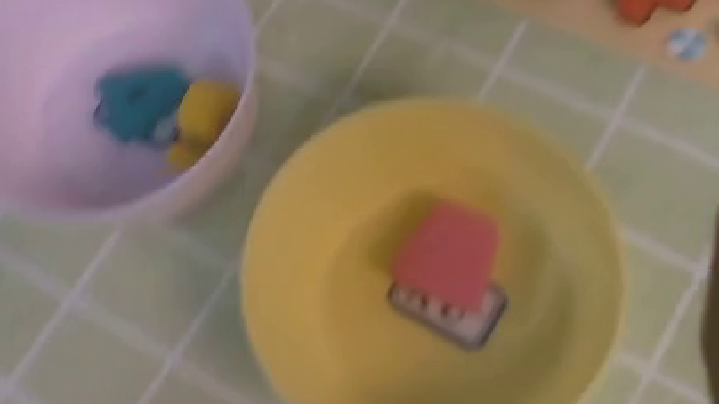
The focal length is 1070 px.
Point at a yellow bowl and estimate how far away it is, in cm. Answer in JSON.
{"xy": [339, 235], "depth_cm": 38.6}
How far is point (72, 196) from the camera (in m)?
0.413
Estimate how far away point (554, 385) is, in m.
0.340
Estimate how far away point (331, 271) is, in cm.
38.3
